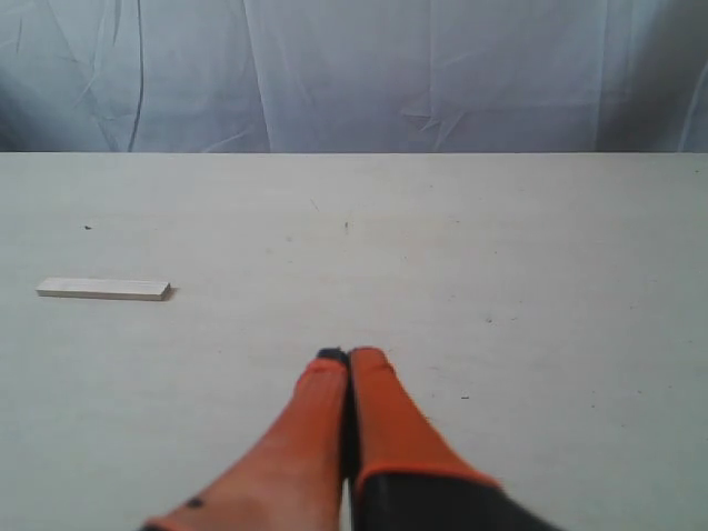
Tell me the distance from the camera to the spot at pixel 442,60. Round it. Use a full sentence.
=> Looking through the camera, the spot at pixel 442,60 is about 72 cm away.
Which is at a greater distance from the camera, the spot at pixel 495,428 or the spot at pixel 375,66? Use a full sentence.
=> Between the spot at pixel 375,66 and the spot at pixel 495,428, the one that lies farther from the camera is the spot at pixel 375,66.
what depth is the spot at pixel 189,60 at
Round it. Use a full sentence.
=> In camera coordinates, the spot at pixel 189,60 has a depth of 78 cm.
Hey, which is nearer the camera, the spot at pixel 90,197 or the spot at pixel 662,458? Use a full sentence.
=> In the comparison between the spot at pixel 90,197 and the spot at pixel 662,458, the closer to the camera is the spot at pixel 662,458.
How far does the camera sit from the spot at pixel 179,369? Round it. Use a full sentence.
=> The spot at pixel 179,369 appears at a camera distance of 39 cm.
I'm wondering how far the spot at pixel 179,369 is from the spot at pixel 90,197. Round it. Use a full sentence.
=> The spot at pixel 90,197 and the spot at pixel 179,369 sit about 33 cm from each other.
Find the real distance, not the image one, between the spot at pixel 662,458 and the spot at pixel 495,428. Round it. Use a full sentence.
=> The estimated distance from the spot at pixel 495,428 to the spot at pixel 662,458 is 9 cm.
